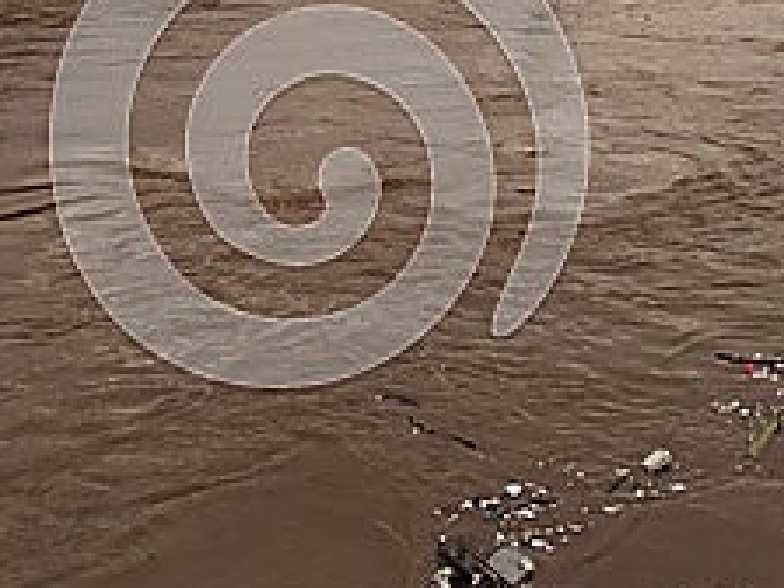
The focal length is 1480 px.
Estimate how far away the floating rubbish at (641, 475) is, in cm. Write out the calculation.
Endpoints: (607, 495), (672, 455)
True size ~ 24.8 cm
Size in pixels = sqrt((672 - 607)**2 + (495 - 455)**2) = 76 px
Distance from the camera = focal length * true size / size in pixels = 1480 * 24.8 / 76 = 482.9 cm
